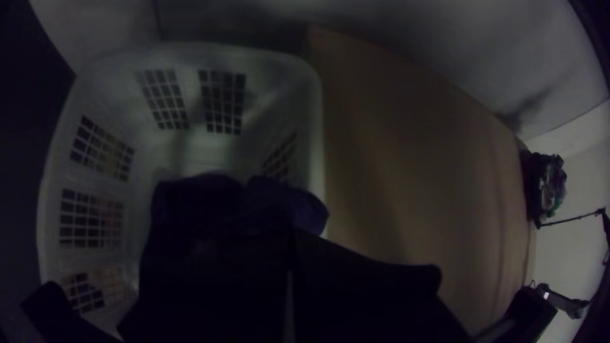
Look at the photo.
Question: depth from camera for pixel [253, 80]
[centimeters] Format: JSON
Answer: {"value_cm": 31.6}

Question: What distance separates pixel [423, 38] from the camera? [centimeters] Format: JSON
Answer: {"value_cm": 42.8}

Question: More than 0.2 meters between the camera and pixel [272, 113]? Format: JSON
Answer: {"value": true}

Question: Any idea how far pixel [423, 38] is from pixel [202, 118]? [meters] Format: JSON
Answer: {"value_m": 0.603}

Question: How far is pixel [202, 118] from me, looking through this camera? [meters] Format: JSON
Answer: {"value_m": 0.413}

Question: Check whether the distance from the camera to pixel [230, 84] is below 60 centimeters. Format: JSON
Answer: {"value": true}

